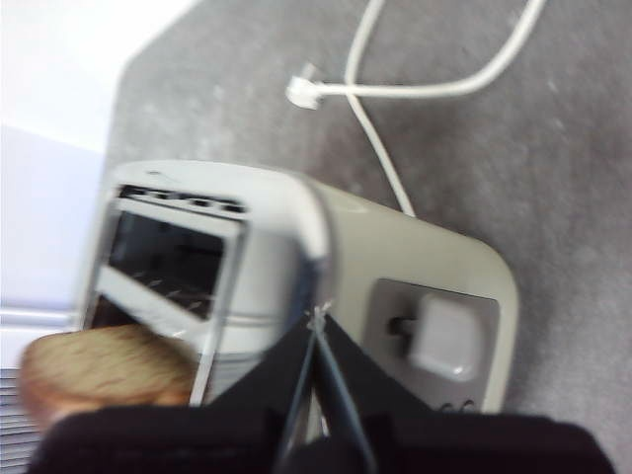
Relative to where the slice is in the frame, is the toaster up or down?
up
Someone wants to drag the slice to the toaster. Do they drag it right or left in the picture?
right
